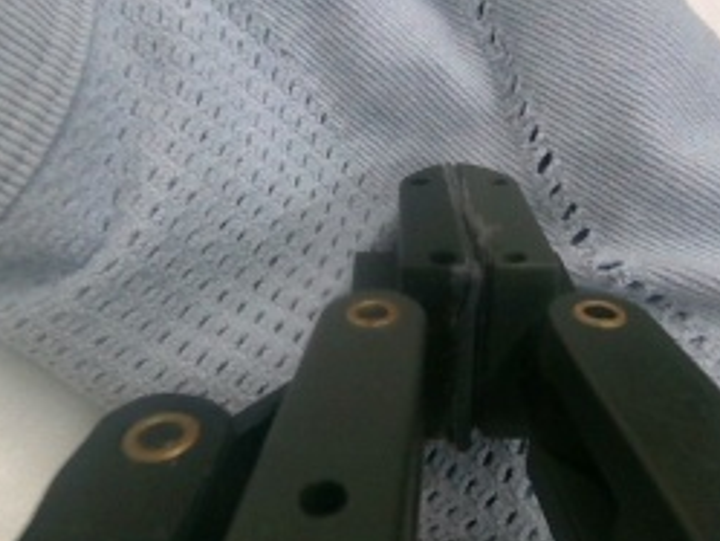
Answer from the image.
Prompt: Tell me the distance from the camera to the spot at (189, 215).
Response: 10.1 cm

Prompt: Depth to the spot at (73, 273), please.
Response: 9.5 cm

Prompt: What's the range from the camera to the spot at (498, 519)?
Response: 9.7 cm

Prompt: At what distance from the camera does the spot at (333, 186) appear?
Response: 11.0 cm

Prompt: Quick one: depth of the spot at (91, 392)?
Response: 9.4 cm

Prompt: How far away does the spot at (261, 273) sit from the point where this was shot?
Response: 10.4 cm

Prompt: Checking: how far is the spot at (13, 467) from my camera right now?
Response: 9.4 cm

